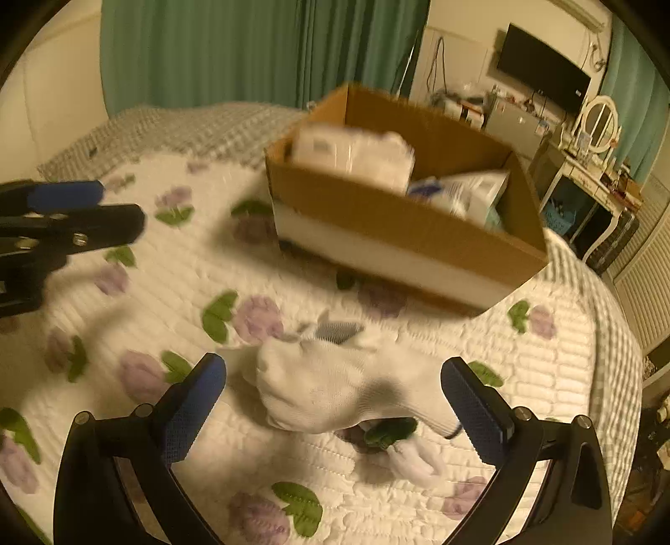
<question>If I drew a straight line from the spot at pixel (439, 281) to the spot at pixel (442, 84), how long would it be in millimeters? Answer in a sentence.</question>
<answer>The real-world distance between the spot at pixel (439, 281) and the spot at pixel (442, 84) is approximately 1940 mm.</answer>
<question>If I'm looking through this camera, how far away is the floral quilt at (209, 276) in millimeters? Answer in a sentence.</question>
<answer>Seen from the camera, the floral quilt at (209, 276) lies at a depth of 220 mm.</answer>
<question>depth from camera for the spot at pixel (393, 268)
Answer in millimeters. Answer in a sentence.</question>
<answer>Measured from the camera, the spot at pixel (393, 268) is 203 mm away.</answer>
